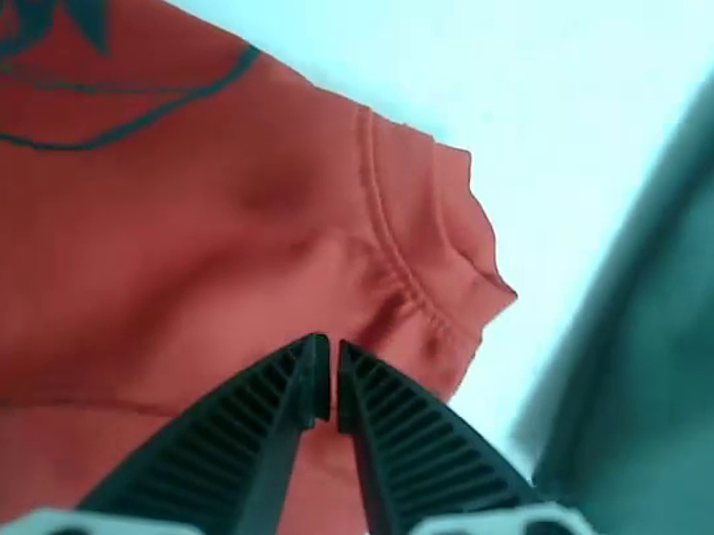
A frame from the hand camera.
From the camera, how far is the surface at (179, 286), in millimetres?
About 160 mm from the camera.
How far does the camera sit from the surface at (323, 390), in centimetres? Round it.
Close to 13 cm.
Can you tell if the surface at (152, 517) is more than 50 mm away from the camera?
Yes.
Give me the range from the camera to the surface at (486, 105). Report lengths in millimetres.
Somewhere near 170 mm.
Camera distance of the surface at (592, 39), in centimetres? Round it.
The surface at (592, 39) sits about 17 cm away.
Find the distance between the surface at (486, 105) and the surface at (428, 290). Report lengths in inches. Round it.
approx 2 in
